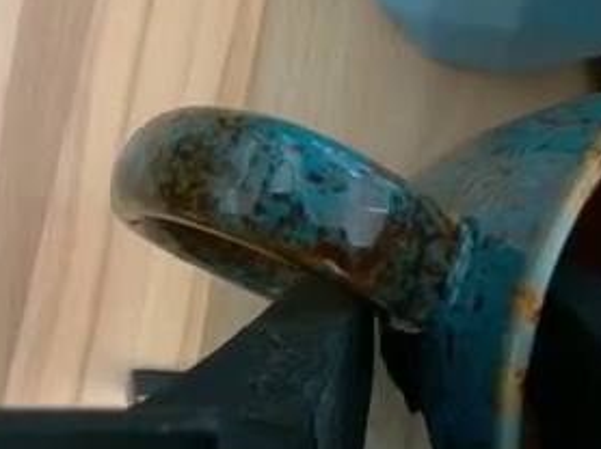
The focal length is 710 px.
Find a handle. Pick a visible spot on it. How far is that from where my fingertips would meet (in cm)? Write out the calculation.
Where the fingertips would meet: at (450, 260), depth ≈ 10.9 cm
Handle: at (245, 193), depth ≈ 7.8 cm
Forward = object depth − fingertip depth = 7.8 − 10.9 = -3.1 cm
Right of the fingertips ≈ -2.6 cm
Down from the fingertips ≈ -1.3 cm
Total distance = √(forward² + right² + down²) = √((-3.1)² + (-2.6)² + (-1.3)²) = 4.2 cm
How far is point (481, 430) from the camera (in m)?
0.077
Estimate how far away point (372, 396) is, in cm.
9.9
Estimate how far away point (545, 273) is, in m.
0.080
